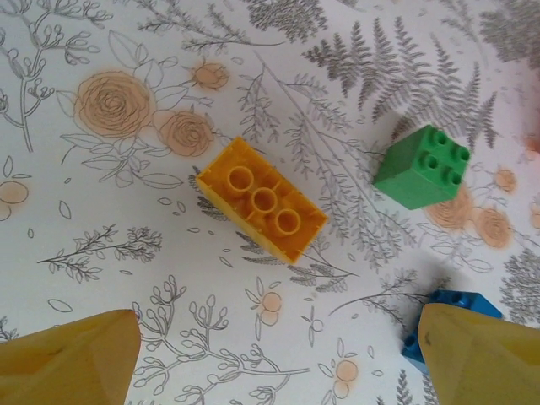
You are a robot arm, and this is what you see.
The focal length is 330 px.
To push the green block at pixel (423, 166) toward the yellow-orange brick at pixel (263, 200), should I put my hand on the left or right side of the green block at pixel (423, 166), as seen from the camera?

right

If a horizontal line swept down the image from its top edge, which would it touch first, the green block at pixel (423, 166) or the blue block at pixel (477, 305)?

the green block

Is the green block at pixel (423, 166) less or more of a hazard to an arm working on the right side of the view than to one on the left?

more

If the yellow-orange brick at pixel (263, 200) and the blue block at pixel (477, 305) were accidentally swapped, on which side of the blue block at pixel (477, 305) would the yellow-orange brick at pixel (263, 200) then be, left or right?

right

Should the camera pan left to bring the blue block at pixel (477, 305) to the centre of the shot?

no

